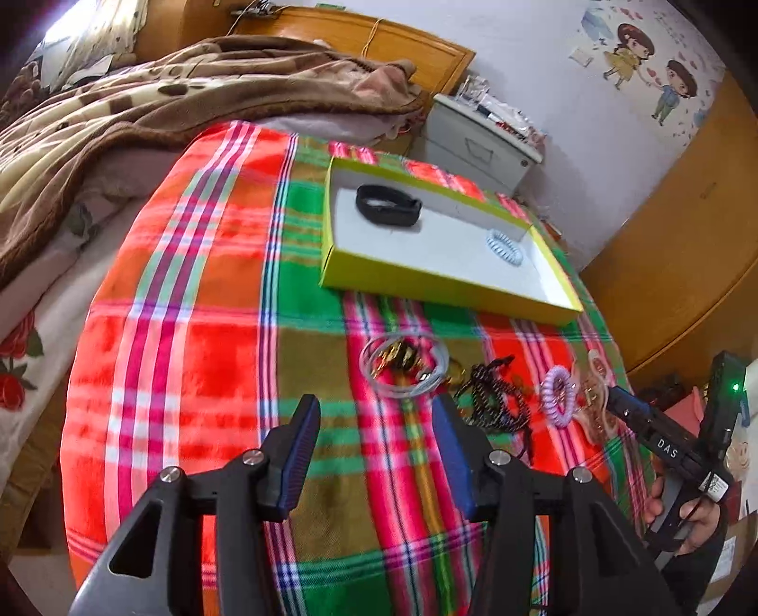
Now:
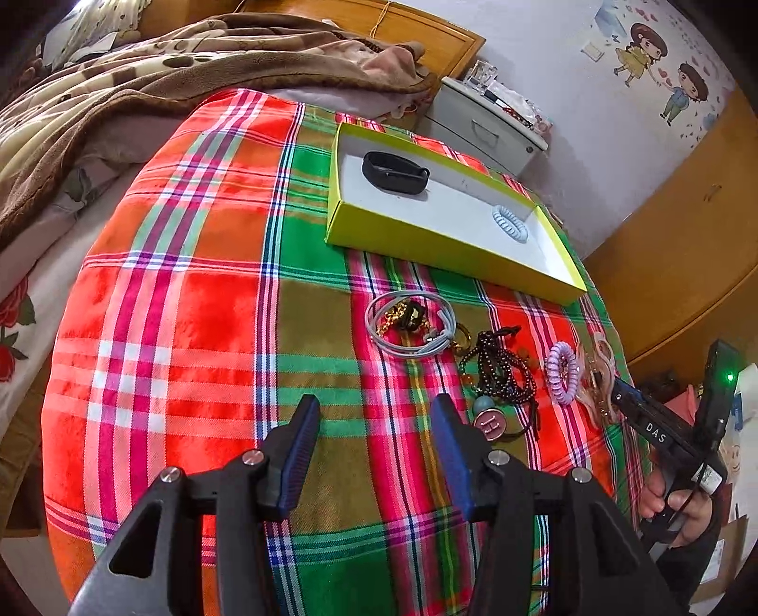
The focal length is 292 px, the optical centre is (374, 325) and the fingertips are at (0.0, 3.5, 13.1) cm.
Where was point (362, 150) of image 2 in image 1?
[355, 183]
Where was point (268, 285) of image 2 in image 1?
[267, 334]
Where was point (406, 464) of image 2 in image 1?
[402, 496]
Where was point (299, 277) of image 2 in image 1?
[296, 324]
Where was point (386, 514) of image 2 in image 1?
[384, 542]
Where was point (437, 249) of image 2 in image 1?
[430, 287]
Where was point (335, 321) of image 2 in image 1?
[331, 366]
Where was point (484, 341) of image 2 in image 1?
[477, 375]
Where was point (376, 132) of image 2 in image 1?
[368, 164]
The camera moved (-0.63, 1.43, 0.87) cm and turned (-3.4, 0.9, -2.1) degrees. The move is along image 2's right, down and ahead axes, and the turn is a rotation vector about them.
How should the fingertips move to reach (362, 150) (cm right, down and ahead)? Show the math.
In image 1: (355, 183)
Lens distortion: too large to triangulate
Estimated depth ≈ 25.8 cm
Right of the camera ≈ -1.2 cm
Down from the camera ≈ -17.8 cm
Offset = (right, down, depth) - fingertips = (-1.2, -17.8, 25.8) - (0.0, 3.5, 13.1) = (-1.2, -21.3, 12.7) cm
Would the fingertips close on that exact spot? no
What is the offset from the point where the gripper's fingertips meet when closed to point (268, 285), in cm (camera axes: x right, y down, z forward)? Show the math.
In image 1: (267, 334)
Lens distortion: small
Corrected for the turn = (267, 334) rotated by (3.4, -0.9, 2.1) degrees = (262, 313)
Parallax in y = 313 - 285 = 28 px
Pixels from centre = 313 - 325 = -12 px
Depth = (focal length * move down - pixels from centre * move ahead) / parallax = (292 * 1.43 - (-12) * 0.87) / 28 = (417.56 - (-10.44)) / 28 = 428 / 28 = 15.3 cm
Right of the camera ≈ -5.9 cm
Down from the camera ≈ -2.2 cm
Offset = (right, down, depth) - fingertips = (-5.9, -2.2, 15.3) - (0.0, 3.5, 13.1) = (-5.9, -5.7, 2.2) cm
Would the fingertips close on that exact spot? no
